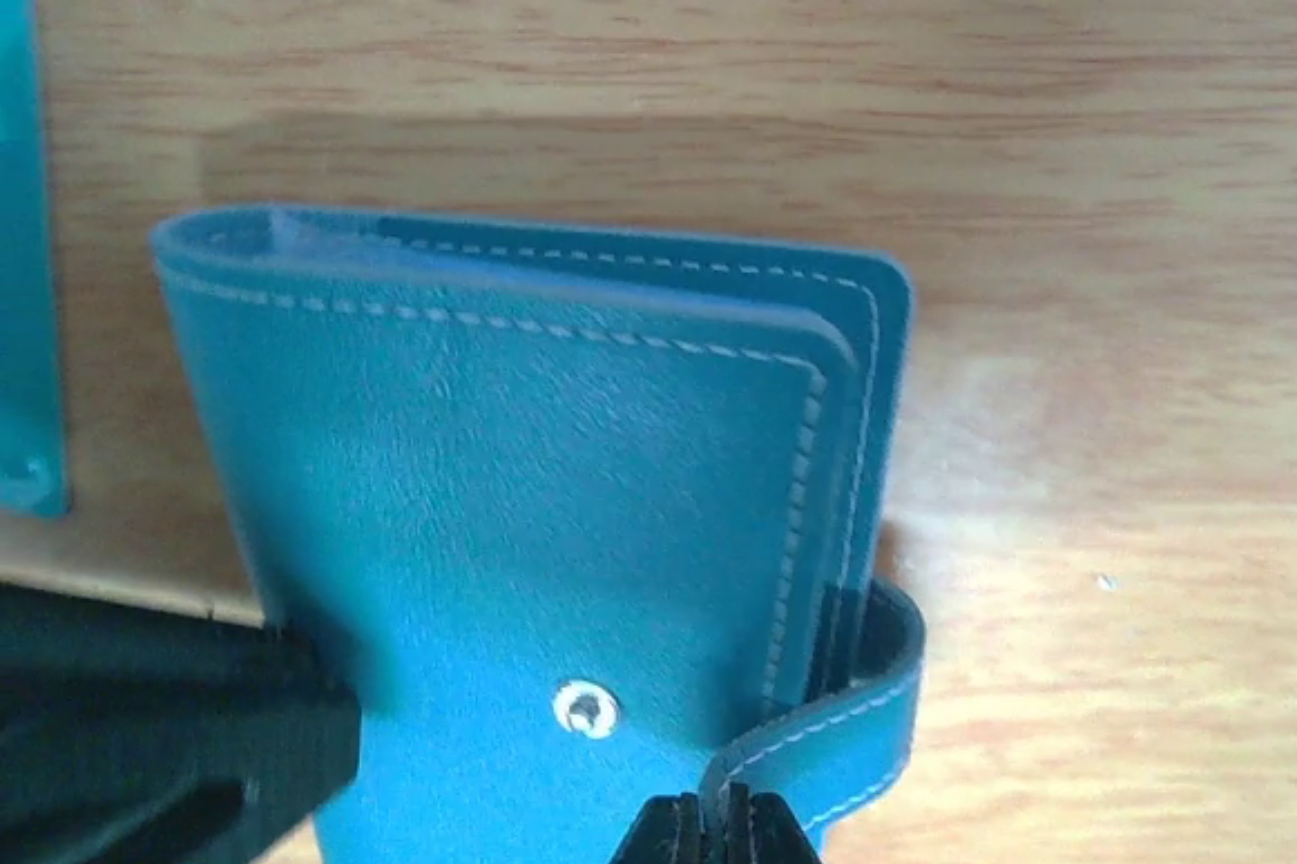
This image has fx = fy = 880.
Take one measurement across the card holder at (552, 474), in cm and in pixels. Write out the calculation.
Physical span ≈ 7.6 cm
Edge pixels: (255, 581), (871, 561)
Span in the image = √((871 − 255)² + (581 − 561)²) = 616 px
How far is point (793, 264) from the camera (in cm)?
9.1
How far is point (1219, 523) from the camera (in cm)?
11.2
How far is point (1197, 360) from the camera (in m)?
0.101
